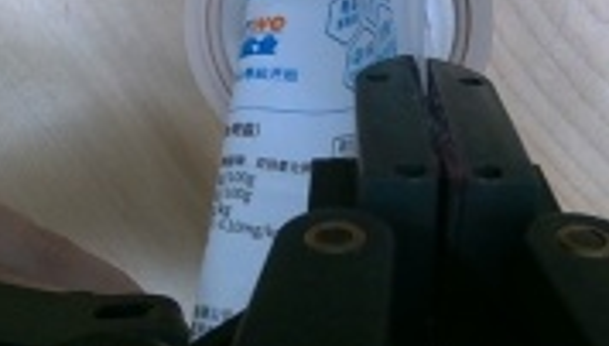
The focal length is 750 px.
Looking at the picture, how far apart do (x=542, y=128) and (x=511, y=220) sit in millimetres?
211

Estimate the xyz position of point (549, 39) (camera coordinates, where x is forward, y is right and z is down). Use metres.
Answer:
(0.275, 0.094, -0.051)

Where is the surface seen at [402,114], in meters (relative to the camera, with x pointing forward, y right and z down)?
(0.098, 0.013, -0.008)

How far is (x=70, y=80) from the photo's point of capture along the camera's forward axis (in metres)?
0.282

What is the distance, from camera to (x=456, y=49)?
188mm

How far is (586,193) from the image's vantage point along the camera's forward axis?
28.4 centimetres

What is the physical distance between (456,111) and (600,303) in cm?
4.0

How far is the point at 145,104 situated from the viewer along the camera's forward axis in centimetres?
28.3

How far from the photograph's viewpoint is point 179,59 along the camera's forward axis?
0.918 ft

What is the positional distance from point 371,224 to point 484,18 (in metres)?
0.124

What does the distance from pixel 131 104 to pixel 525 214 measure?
0.728ft

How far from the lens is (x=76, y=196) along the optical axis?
0.948 feet

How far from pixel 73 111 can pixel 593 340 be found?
0.251 metres

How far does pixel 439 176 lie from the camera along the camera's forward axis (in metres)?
0.085

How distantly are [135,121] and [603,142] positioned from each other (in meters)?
0.179

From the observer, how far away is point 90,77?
28.1 cm

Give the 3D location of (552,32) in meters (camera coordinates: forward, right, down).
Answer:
(0.275, 0.095, -0.054)

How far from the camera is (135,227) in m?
0.290
